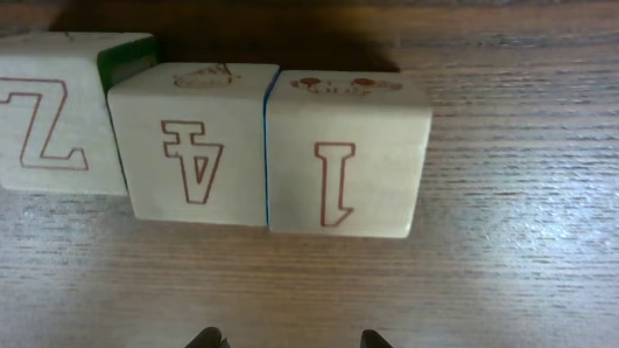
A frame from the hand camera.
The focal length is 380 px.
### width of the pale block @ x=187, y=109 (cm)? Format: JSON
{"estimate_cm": 3.0}

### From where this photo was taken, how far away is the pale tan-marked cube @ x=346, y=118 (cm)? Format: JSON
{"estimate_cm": 7.1}

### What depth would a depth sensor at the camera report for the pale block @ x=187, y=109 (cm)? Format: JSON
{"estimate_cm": 7.2}

